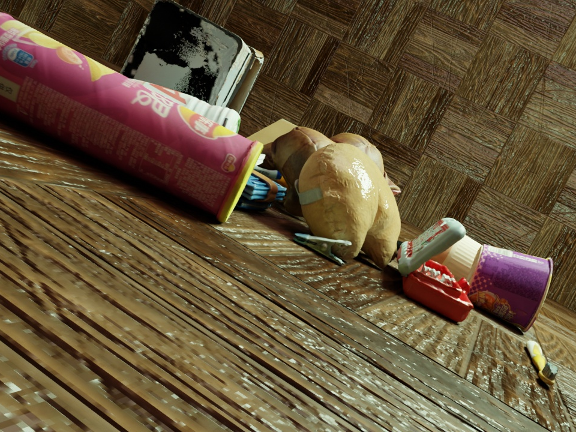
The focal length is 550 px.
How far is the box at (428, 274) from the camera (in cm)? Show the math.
Edge pixels: (451, 218), (452, 321)
Physical size ≈ 12.0 cm
Size in the image = √((452 − 451)² + (321 − 218)²) = 103 px
Depth = focal length × physical size / size in the image = 550 × 12.0 / 103 = 64.1 cm
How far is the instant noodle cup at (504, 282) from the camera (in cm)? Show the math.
Edge pixels: (472, 267), (545, 298)
Physical size ≈ 11.1 cm
Size in the image = √((545 − 472)² + (298 − 267)²) = 79 px
Depth = focal length × physical size / size in the image = 550 × 11.1 / 79 = 77.3 cm
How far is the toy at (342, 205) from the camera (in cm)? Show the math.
Edge pixels: (346, 144), (346, 260)
Physical size ≈ 13.8 cm
Size in the image = 260 − 144 = 116 px
Depth = focal length × physical size / size in the image = 550 × 13.8 / 116 = 65.4 cm
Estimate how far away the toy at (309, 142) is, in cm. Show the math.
Edge pixels: (262, 163), (383, 163)
Physical size ≈ 16.9 cm
Size in the image = 383 − 262 = 121 px
Depth = focal length × physical size / size in the image = 550 × 16.9 / 121 = 76.8 cm
